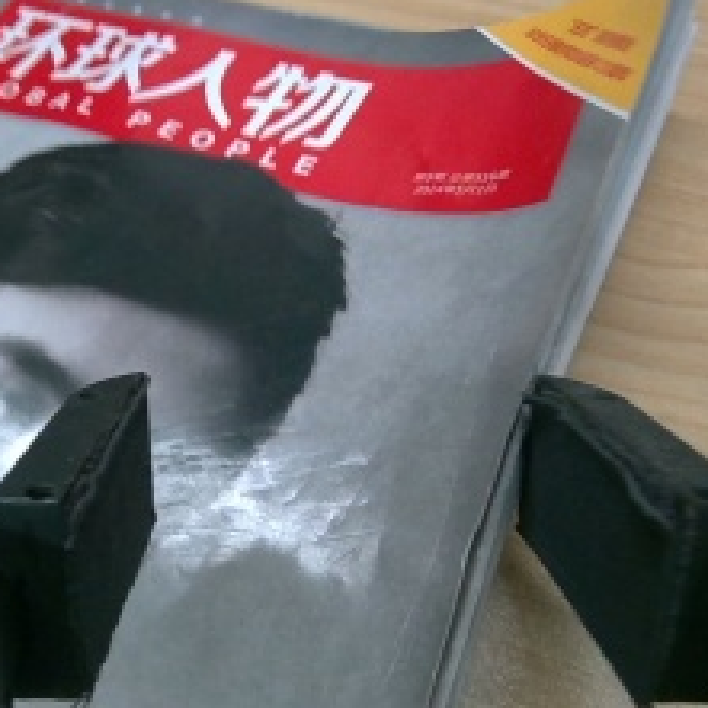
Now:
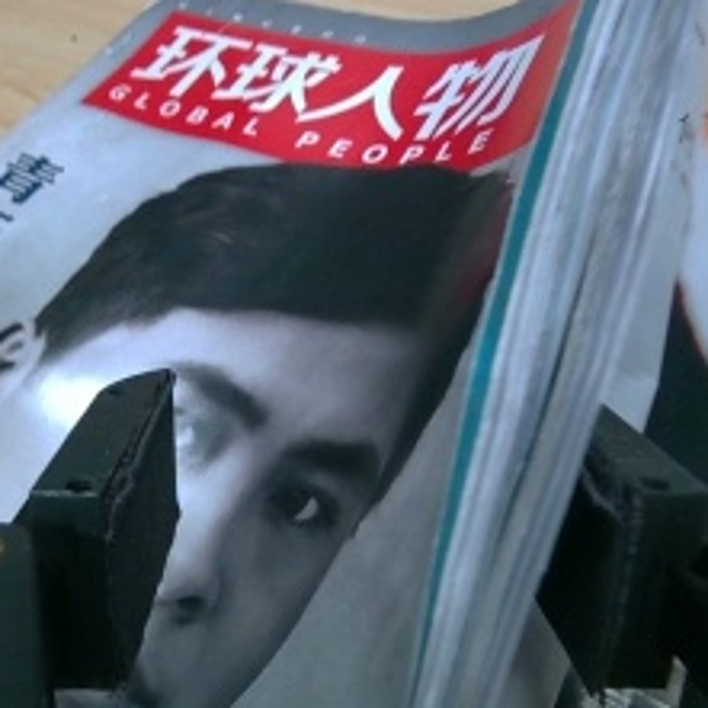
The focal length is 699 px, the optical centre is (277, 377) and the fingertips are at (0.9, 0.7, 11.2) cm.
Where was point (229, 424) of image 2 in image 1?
[42, 397]
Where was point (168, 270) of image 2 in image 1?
out of view
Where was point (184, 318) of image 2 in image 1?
[4, 294]
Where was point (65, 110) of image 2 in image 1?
out of view
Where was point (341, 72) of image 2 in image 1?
[176, 52]
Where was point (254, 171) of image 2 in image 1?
[85, 149]
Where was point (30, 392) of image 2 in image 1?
out of view
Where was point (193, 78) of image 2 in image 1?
[34, 60]
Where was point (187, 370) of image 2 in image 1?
[3, 344]
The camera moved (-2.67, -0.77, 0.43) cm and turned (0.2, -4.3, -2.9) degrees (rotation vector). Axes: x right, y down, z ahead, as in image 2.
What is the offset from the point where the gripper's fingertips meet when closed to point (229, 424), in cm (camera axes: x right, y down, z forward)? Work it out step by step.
In image 1: (42, 397)
Lens distortion: small
With the camera's turn undone = (42, 397) rotated by (-0.2, 4.3, 2.9) degrees = (98, 389)
Parallax in x = 98 - 229 = -131 px
Pixels from centre = 98 - 277 = -179 px
Depth = (focal length · move right - pixels from centre · move ahead) / parallax = (699 · (-2.67) - (-179) · 0.43) / (-131) = (-1866.33 - (-76.97)) / (-131) = -1789.36 / (-131) = 13.7 cm
Right of the camera = (x - centre x) · depth / focal length = (229 - 277) · 13.7 / 699 = -0.9 cm
Down from the camera = (y - centre y) · depth / focal length = (424 - 377) · 13.7 / 699 = 0.9 cm
Offset = (right, down, depth) - fingertips = (-0.9, 0.9, 13.7) - (0.9, 0.7, 11.2) = (-1.8, 0.2, 2.5) cm
Would closing now pinch that exact spot? no
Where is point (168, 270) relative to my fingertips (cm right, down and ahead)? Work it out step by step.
In image 1: out of view, so can't triangulate
Estimated depth ≈ 16.1 cm
Right of the camera = (x - centre x) · depth / focal length = (168 - 277) · 16.1 / 699 = -2.5 cm
Down from the camera = (y - centre y) · depth / focal length = (270 - 377) · 16.1 / 699 = -2.5 cm
Offset = (right, down, depth) - fingertips = (-2.5, -2.5, 16.1) - (0.9, 0.7, 11.2) = (-3.4, -3.2, 4.9) cm
Would closing now pinch that exact spot? no
